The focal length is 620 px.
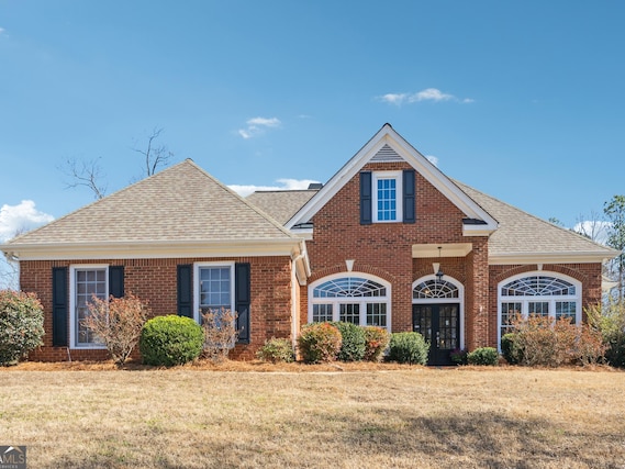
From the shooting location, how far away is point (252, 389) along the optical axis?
11140 millimetres

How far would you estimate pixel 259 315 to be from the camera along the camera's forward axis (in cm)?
1551

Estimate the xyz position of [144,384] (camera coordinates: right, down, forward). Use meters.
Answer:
(-3.13, 2.80, 11.57)

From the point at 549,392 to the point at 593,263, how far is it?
33.7ft

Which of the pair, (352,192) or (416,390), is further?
(352,192)

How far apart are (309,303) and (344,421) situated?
35.6 feet

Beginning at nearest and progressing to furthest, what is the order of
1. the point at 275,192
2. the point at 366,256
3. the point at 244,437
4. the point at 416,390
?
1. the point at 244,437
2. the point at 416,390
3. the point at 366,256
4. the point at 275,192

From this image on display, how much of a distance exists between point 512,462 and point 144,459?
4184mm

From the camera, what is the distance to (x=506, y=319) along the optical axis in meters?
20.6

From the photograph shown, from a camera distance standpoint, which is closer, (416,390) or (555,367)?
(416,390)

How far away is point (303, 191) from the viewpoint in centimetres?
2525

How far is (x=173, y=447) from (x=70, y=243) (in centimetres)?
951

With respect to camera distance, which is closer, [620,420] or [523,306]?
[620,420]

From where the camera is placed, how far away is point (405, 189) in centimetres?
1874

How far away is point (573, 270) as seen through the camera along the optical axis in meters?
20.3

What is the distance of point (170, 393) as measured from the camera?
1060 centimetres

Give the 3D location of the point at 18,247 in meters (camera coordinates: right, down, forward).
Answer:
(-7.36, 0.33, 15.52)

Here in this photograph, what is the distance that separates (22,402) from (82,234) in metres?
6.80

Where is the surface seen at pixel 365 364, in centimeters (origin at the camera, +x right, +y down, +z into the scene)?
(131, 321, 1546)

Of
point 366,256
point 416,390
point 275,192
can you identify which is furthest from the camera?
point 275,192

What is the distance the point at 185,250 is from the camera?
1563 centimetres

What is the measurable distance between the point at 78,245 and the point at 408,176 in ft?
31.2

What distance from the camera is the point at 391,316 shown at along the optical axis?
19.0 metres
